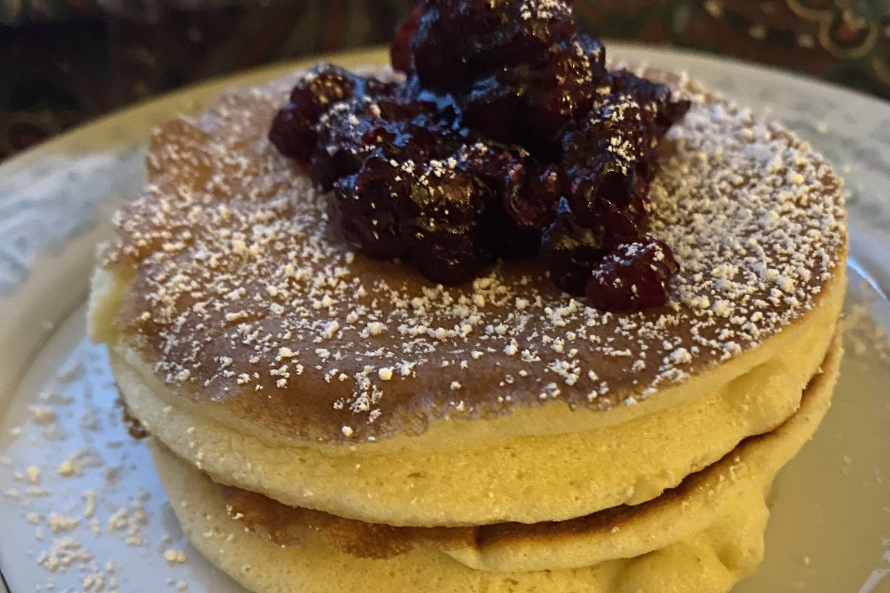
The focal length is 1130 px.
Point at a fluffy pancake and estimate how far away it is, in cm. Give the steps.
Location: (464, 355)
Opposite edges: (101, 339), (832, 328)
Apparent size = √((832 − 101)² + (339 − 328)²) = 731 px
True size ≈ 11.1 cm
Distance from the camera = focal length × true size / apparent size = 1130 × 11.1 / 731 = 17.2 cm
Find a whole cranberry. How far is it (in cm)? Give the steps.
Location: (632, 276)
Opposite edges: (588, 298), (673, 256)
Apparent size = √((673 − 588)² + (298 − 256)²) = 95 px
True size ≈ 1.4 cm
Distance from the camera = focal length × true size / apparent size = 1130 × 1.4 / 95 = 16.7 cm
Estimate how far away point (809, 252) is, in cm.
18.1
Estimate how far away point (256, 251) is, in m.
0.194
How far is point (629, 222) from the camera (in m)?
0.175
